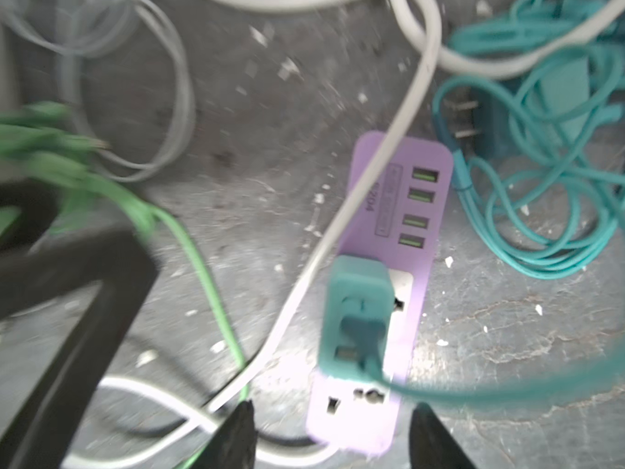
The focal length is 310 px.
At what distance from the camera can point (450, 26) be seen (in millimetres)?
169

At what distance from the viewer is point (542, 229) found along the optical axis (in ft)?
0.559

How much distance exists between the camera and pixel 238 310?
20.5cm

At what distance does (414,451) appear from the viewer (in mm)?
91

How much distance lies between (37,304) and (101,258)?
0.014 metres

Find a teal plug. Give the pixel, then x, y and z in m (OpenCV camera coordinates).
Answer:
[355,320], at (0.017, 0.032, 0.122)

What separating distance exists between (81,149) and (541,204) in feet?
0.891

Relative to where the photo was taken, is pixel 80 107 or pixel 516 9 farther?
pixel 80 107

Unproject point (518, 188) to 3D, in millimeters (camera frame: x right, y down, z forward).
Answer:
(119, -24, 170)

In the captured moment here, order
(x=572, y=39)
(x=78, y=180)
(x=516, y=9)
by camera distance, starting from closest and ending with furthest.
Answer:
(x=572, y=39)
(x=516, y=9)
(x=78, y=180)

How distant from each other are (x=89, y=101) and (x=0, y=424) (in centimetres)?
23.3

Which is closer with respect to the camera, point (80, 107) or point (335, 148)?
point (335, 148)

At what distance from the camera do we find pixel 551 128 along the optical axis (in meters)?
0.136

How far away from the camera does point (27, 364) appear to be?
0.235 meters

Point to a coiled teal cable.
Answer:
(582, 129)

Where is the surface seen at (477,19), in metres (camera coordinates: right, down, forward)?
(0.091, -0.111, 0.166)

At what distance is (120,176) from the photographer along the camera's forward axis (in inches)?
8.21

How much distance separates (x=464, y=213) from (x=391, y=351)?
8.6 centimetres

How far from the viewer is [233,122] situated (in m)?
0.193
